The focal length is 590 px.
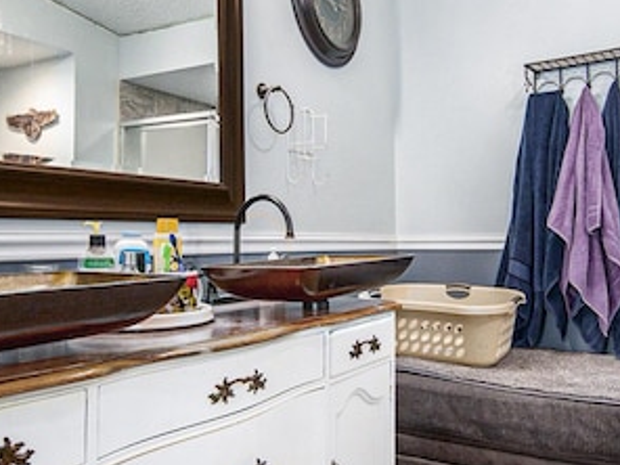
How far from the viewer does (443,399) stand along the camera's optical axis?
1.96 meters

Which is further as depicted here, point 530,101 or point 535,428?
point 530,101

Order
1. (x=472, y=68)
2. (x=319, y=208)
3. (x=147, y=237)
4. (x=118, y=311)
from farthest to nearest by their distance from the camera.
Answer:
(x=472, y=68) > (x=319, y=208) > (x=147, y=237) > (x=118, y=311)

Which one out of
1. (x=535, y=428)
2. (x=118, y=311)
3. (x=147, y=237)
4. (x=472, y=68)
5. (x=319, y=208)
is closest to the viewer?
(x=118, y=311)

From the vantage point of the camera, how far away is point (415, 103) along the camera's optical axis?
2897 millimetres

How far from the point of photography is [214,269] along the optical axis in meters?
1.38

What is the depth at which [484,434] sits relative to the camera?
188cm

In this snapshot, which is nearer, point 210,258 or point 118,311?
point 118,311

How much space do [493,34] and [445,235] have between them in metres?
0.97

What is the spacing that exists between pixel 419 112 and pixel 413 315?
1.16m

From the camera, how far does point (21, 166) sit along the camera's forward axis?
1328mm

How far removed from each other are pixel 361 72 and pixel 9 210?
172 cm

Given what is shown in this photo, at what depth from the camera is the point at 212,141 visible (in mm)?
1800

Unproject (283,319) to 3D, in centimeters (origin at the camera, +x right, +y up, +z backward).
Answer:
(-5, -19, -131)

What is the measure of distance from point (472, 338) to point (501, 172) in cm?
95

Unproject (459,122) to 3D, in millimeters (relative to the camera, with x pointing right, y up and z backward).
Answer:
(728, 528, -2775)

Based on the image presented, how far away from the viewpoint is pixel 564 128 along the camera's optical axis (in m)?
2.37

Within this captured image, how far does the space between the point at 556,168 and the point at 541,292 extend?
52cm

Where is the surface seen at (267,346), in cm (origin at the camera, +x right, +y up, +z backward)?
(-8, -22, -117)

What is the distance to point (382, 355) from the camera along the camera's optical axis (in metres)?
1.57

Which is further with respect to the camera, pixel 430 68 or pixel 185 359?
pixel 430 68

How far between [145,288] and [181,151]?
883mm

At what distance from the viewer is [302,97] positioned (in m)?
2.23
